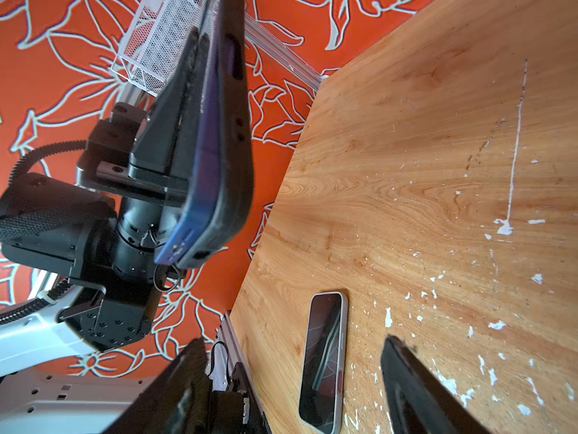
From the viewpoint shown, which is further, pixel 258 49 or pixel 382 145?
pixel 258 49

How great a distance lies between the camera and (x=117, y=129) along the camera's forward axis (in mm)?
172

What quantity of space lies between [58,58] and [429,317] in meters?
0.822

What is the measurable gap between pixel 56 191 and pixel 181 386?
0.678 feet

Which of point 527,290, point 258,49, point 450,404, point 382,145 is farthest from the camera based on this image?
point 258,49

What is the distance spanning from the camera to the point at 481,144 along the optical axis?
0.250 metres

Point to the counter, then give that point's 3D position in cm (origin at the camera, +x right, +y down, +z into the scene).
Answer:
(443, 150), at (18.7, -7.5, 28.6)

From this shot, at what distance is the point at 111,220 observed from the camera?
20.7cm

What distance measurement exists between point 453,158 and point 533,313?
162 millimetres

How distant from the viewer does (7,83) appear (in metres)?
0.508

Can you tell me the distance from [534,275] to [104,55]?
827 millimetres

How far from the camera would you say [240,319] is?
0.626 metres

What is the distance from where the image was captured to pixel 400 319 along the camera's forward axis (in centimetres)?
26.2

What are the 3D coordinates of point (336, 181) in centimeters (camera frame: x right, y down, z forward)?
(9.3, -6.5, 46.7)

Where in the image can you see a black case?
(235,150)

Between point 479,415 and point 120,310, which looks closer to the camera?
point 479,415

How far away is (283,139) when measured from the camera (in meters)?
0.768

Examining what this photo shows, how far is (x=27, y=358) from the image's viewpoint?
0.257m

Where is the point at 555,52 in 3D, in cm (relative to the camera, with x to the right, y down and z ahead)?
(25.2, -14.5, 21.9)
